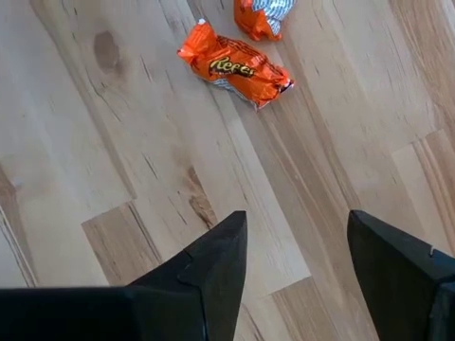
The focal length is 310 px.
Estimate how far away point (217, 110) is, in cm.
21.6
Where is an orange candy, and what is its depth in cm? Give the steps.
Position in the image: (224, 60)
Edge pixels: (186, 40), (281, 92)
Size in the image = sqrt((281 - 186)^2 + (92 - 40)^2) = 108 px
Actual size: about 7.0 cm
Depth = focal length * actual size / size in the image = 310 * 7.0 / 108 = 20.1 cm
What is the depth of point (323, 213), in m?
0.220
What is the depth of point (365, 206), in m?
0.221
